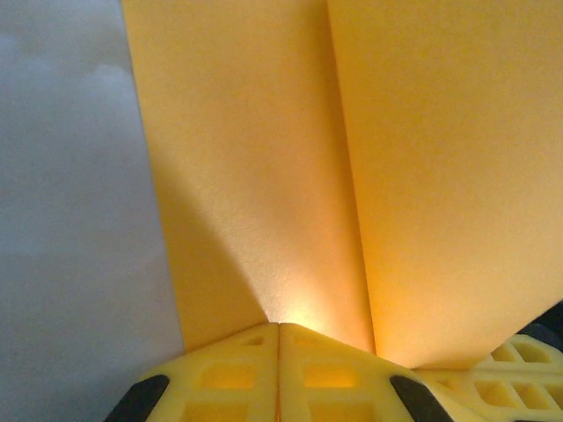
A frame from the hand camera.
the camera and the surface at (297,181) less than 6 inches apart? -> yes
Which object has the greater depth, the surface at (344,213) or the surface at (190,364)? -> the surface at (344,213)
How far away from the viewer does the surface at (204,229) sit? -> 2.8 inches
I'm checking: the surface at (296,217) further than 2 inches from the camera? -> yes
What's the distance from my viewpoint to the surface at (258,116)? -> 2.8 inches
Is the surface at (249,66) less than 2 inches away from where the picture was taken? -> no
